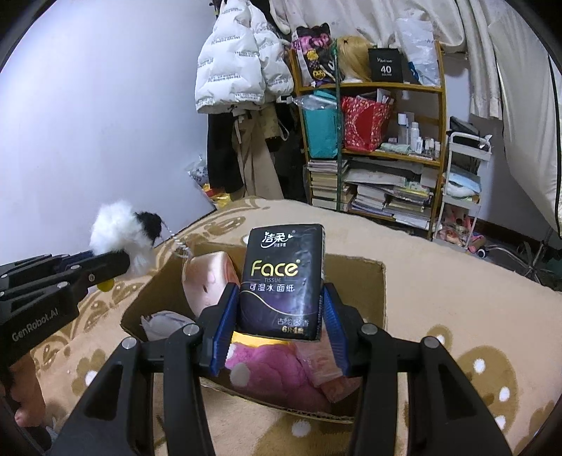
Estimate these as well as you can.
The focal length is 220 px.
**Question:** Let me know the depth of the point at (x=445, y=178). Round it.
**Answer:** 28 inches

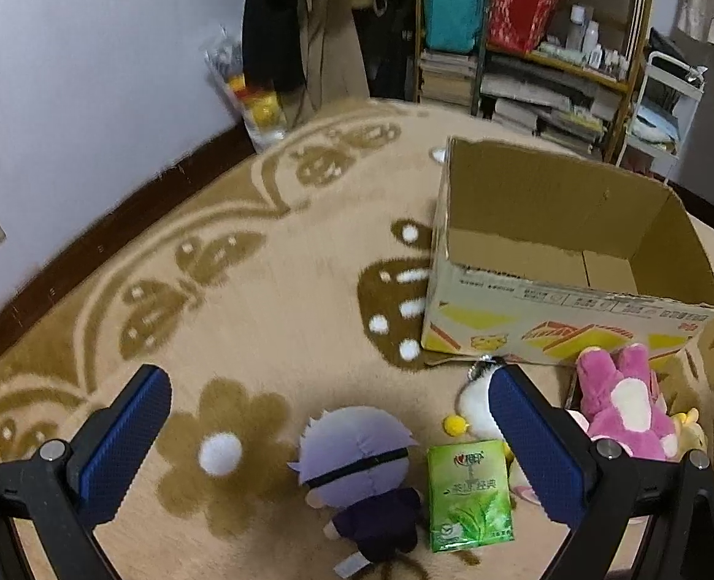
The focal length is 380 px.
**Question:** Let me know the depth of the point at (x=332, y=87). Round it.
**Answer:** 44 inches

